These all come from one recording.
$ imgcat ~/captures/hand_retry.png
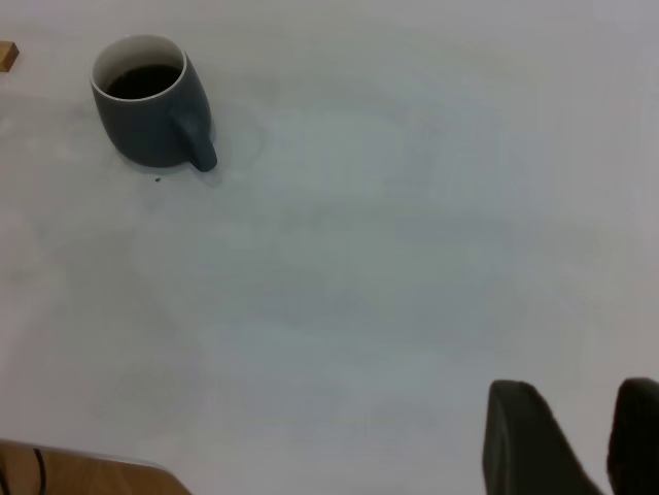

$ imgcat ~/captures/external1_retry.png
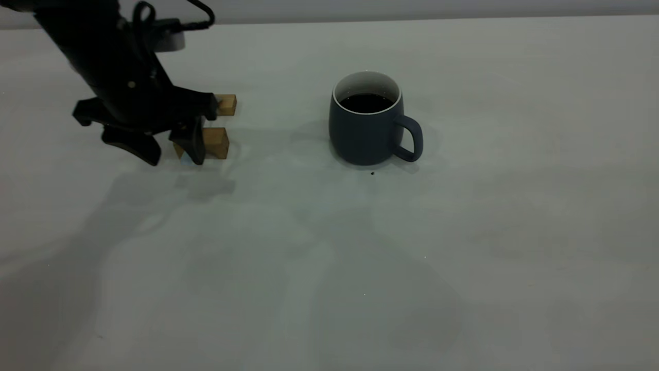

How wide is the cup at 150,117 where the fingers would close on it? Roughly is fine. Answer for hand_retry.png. around 4 in
